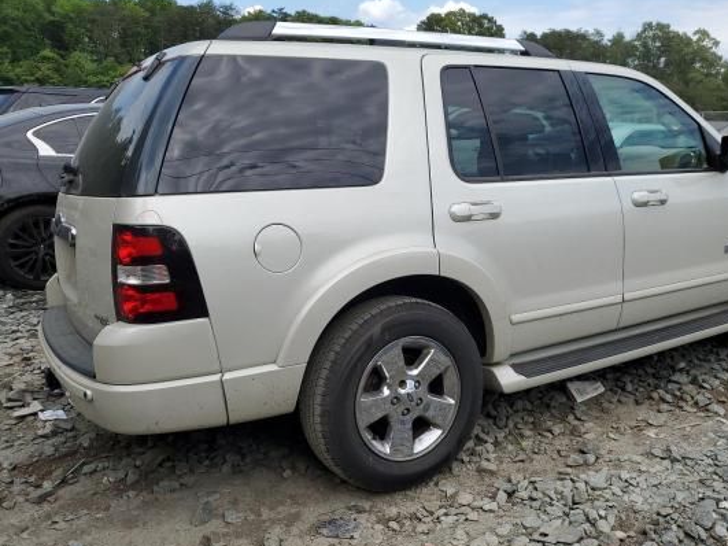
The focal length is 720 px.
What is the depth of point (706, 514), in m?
2.91
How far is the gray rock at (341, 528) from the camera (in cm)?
284.6
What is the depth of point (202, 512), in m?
2.93
